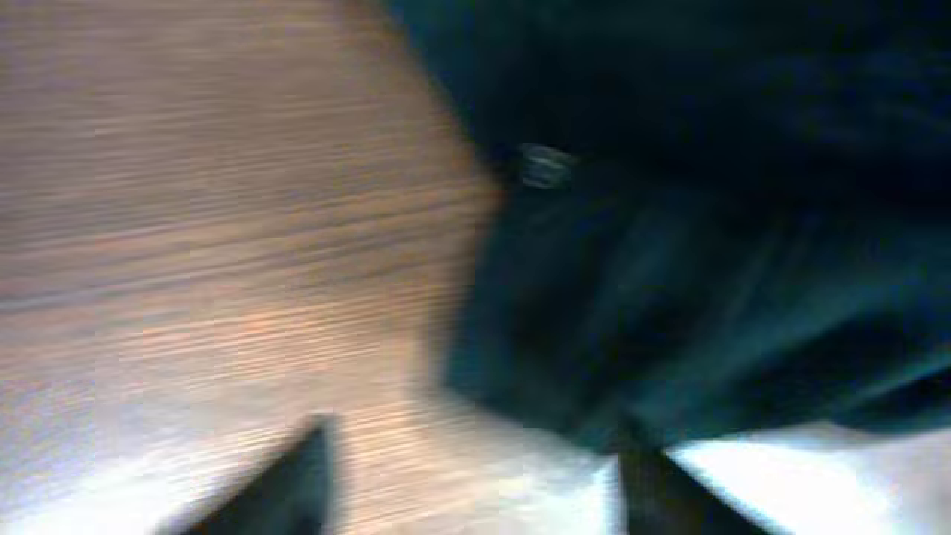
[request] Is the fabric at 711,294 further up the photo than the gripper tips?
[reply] yep
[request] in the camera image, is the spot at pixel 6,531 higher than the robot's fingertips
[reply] nope
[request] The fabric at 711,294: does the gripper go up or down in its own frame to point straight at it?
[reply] down
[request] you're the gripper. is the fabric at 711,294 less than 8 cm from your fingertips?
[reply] nope
